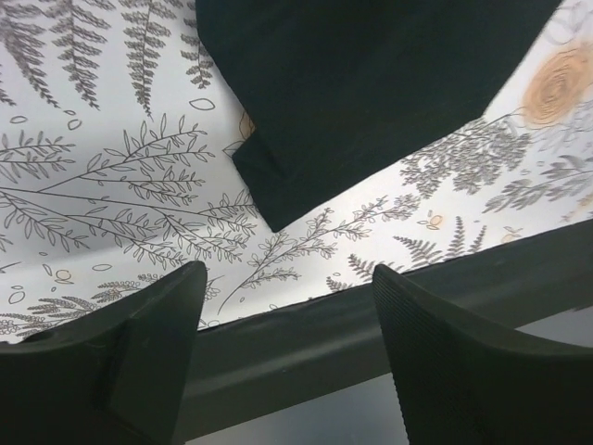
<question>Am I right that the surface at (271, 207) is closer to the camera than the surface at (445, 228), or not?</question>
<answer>Yes</answer>
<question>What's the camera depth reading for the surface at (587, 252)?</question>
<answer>Approx. 298 mm</answer>
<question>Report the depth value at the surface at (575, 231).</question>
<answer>Approx. 273 mm</answer>
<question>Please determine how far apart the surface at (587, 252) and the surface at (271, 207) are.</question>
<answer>Approx. 287 mm</answer>
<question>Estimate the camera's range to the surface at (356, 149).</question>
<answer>Approx. 169 mm</answer>
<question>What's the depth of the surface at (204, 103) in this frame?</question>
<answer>Approx. 139 mm</answer>
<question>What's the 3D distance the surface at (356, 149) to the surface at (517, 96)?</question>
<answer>Approx. 91 mm</answer>
